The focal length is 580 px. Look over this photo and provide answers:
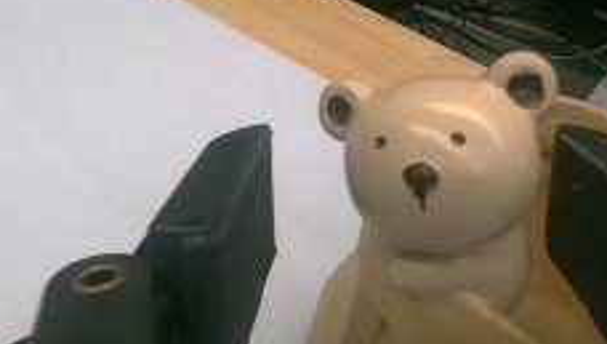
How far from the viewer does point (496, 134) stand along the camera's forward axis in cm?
6.5

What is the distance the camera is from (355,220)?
0.644 ft

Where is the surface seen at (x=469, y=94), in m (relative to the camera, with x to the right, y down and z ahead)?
(0.020, -0.009, 0.066)

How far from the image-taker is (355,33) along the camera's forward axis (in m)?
0.316

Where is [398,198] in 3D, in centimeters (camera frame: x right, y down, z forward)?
(1.1, 0.3, 6.8)

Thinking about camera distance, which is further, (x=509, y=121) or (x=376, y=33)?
(x=376, y=33)

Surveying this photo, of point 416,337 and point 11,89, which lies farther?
point 11,89

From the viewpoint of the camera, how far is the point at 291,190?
20.3cm

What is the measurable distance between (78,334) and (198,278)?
0.047ft

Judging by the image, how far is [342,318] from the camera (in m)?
0.097

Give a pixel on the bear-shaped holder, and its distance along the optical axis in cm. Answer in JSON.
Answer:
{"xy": [451, 252], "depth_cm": 7.0}

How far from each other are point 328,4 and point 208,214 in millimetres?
287

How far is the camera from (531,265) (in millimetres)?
79

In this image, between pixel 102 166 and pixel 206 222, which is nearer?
pixel 206 222

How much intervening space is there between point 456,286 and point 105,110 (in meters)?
0.179

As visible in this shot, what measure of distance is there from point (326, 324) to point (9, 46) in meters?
0.196

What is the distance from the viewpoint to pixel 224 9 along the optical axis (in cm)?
31.8

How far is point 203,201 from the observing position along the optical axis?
7.6cm
